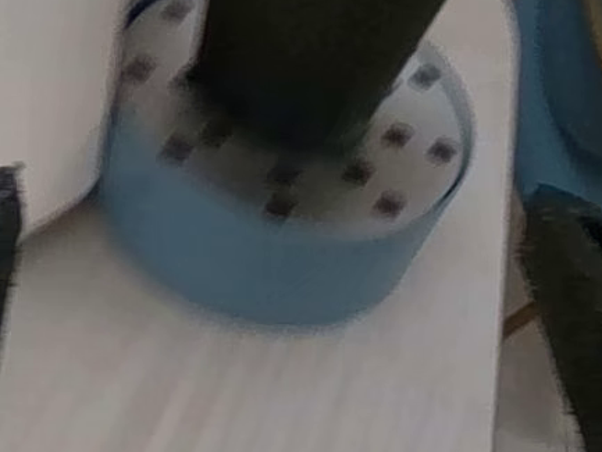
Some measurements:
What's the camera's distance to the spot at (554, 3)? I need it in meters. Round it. 1.06 m
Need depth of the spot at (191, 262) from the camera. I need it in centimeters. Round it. 27 cm
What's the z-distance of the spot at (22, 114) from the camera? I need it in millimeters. 232 mm
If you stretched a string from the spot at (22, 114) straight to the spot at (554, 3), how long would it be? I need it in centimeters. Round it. 92 cm
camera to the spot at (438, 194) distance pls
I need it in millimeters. 284 mm
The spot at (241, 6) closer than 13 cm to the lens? no
